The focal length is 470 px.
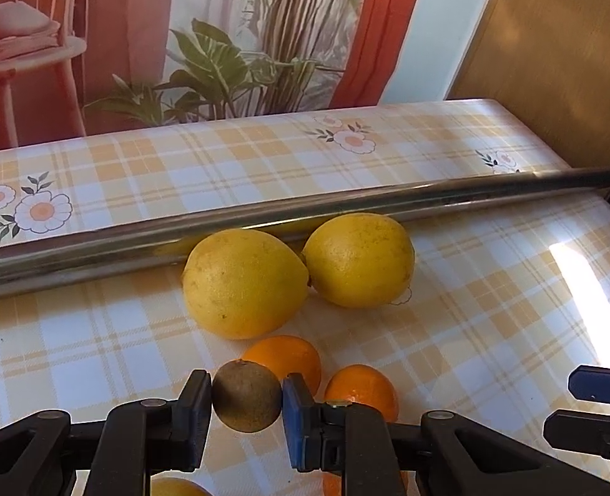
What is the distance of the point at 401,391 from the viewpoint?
0.244 m

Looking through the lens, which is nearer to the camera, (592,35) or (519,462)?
(519,462)

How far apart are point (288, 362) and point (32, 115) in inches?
21.56

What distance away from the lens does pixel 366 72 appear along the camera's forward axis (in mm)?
729

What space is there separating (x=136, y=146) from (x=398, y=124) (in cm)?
26.3

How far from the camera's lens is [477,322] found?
297mm

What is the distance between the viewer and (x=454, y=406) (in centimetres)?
24.6

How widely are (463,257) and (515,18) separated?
0.427 m

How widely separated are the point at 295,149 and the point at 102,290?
0.204 meters

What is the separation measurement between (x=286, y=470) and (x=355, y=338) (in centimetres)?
8.9

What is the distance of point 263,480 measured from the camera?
192mm

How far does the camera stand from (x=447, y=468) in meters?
0.075

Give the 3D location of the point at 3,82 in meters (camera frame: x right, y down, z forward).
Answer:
(-0.382, -0.224, 0.488)

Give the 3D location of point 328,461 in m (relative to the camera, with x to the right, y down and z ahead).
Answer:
(0.006, 0.048, 0.099)

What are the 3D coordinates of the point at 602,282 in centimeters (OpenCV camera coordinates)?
(28.2, 2.8, 37.5)

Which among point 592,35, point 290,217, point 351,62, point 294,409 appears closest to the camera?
point 294,409

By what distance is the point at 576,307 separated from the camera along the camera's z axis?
337mm

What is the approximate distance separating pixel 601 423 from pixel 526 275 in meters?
0.198

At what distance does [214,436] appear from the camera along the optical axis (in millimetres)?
200

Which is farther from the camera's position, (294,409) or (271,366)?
(271,366)

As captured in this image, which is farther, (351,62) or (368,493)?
(351,62)

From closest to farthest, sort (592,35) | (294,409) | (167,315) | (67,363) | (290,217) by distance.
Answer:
1. (294,409)
2. (67,363)
3. (167,315)
4. (290,217)
5. (592,35)

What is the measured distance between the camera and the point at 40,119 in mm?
554
